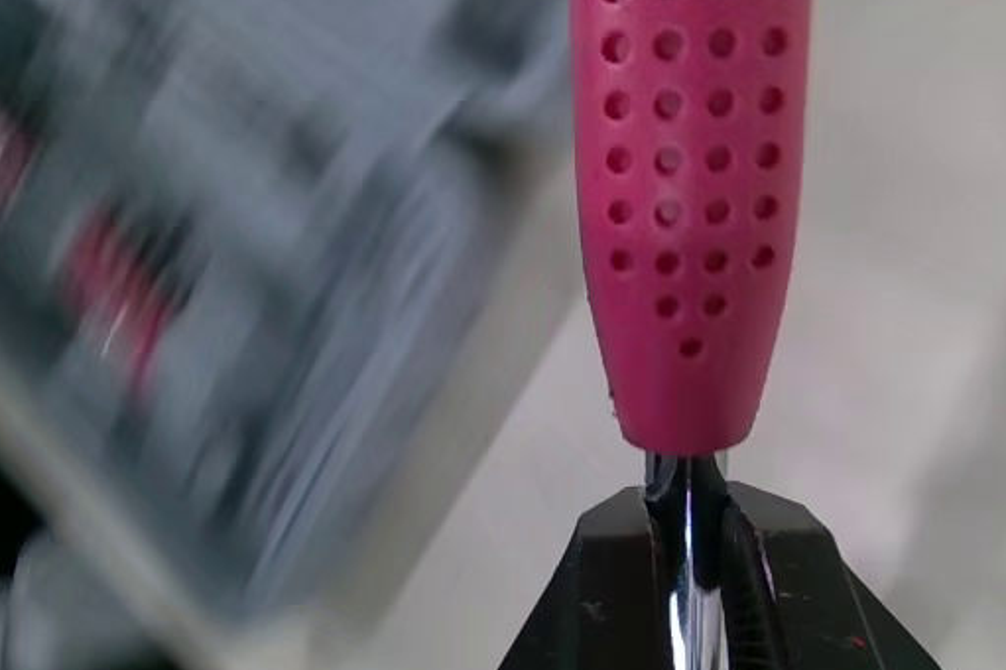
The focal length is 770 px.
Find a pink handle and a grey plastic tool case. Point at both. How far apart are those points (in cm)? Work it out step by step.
Pink handle: at (690, 62), depth ~ 6.7 cm
Grey plastic tool case: at (319, 123), depth ~ 16.3 cm
Gap across the image ~ 7.8 cm
Depth gap = 16.3 - 6.7 = 9.6 cm
Distance = sqrt(gap across the image**2 + depth gap**2) = sqrt(7.8**2 + 9.6**2) = 12.4 cm
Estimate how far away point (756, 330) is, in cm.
7.8
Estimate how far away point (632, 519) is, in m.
0.083
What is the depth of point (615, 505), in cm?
8.7
